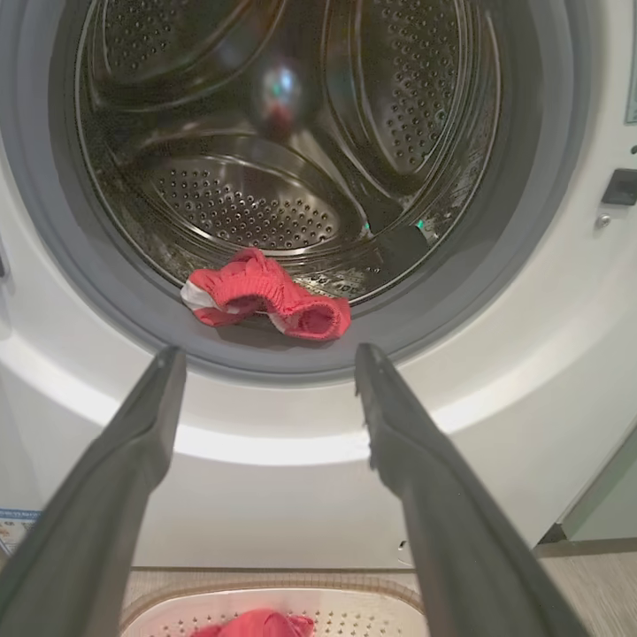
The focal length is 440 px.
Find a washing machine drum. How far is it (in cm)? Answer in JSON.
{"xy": [333, 134], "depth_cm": 60.4}
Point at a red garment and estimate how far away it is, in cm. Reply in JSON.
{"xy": [243, 288], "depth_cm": 32.4}
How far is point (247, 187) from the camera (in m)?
0.654
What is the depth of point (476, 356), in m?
0.341
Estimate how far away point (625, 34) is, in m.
0.217
